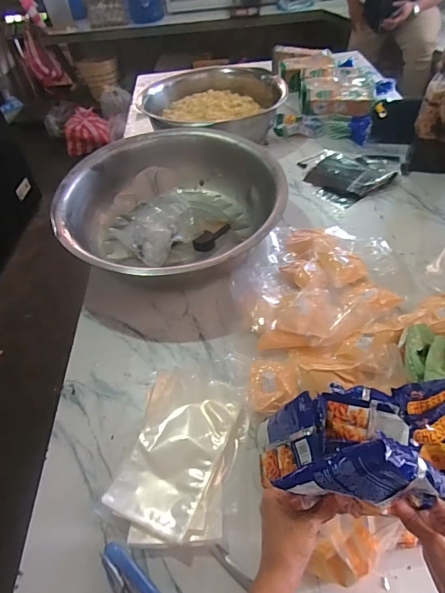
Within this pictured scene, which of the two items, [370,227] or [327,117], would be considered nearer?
[370,227]

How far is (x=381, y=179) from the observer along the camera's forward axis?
4.050ft

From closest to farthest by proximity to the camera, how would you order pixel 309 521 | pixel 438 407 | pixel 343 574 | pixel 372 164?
1. pixel 309 521
2. pixel 343 574
3. pixel 438 407
4. pixel 372 164

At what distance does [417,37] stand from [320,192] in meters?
1.699

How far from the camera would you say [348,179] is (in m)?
1.283

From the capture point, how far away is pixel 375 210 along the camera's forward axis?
3.911 ft

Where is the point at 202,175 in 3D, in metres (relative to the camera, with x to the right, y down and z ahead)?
(-0.065, -0.393, 1.256)

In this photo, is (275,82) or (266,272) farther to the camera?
(275,82)

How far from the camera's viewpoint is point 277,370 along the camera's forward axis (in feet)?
2.631

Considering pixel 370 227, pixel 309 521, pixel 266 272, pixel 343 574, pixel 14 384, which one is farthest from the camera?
pixel 14 384

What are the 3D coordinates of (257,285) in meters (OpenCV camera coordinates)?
(0.090, -0.028, 0.977)

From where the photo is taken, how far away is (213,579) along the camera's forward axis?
0.590m

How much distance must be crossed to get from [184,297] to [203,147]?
51.4cm

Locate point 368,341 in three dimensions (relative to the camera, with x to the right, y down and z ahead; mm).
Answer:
(298, 93, 788)

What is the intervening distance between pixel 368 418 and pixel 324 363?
0.145m

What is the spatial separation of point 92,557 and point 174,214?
0.805m

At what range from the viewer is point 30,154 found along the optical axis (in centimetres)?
219.1

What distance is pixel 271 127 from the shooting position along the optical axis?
155.8cm

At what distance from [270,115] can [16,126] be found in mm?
1446

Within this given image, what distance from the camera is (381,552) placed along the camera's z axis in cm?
59.3

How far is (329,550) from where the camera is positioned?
0.589 metres

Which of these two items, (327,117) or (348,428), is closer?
(348,428)

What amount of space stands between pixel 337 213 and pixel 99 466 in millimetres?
945
